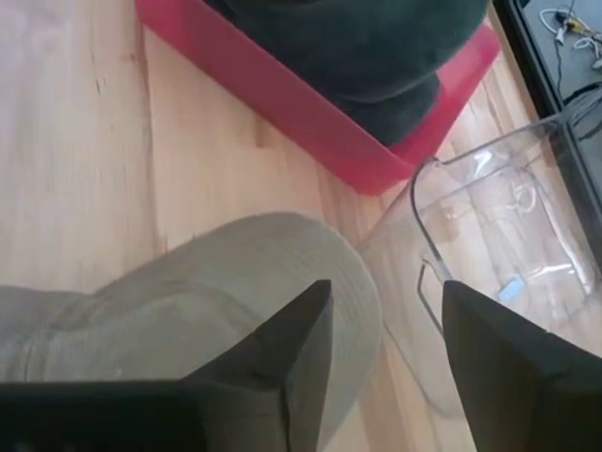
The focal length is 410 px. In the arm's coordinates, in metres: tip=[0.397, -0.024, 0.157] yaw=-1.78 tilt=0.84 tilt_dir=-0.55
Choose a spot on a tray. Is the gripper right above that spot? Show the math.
Tray: at (544, 215)
Going straight down, the gripper lands at: (277, 360)
Gap right in the picture ≈ 0.251 m
Gap up in the picture ≈ 0.145 m
Picture right, in the arm's axes = (cos(yaw), sin(yaw)) = (cos(-1.78), sin(-1.78)) = (-0.208, -0.978)
Picture up, in the arm's axes = (-sin(yaw), cos(yaw)) = (0.978, -0.208)
Move = gap right × picture right + gap up × picture up = 0.251 × (-0.208, -0.978) + 0.145 × (0.978, -0.208) = (0.090, -0.276) m
New position = tip + move = (0.397, -0.024) + (0.090, -0.276) = (0.487, -0.300) m
Distance to move = √(0.090² + (-0.276)²) = 0.290 m
Lined up (within 0.02 m)? 0.290 ≥ 0.02, so no
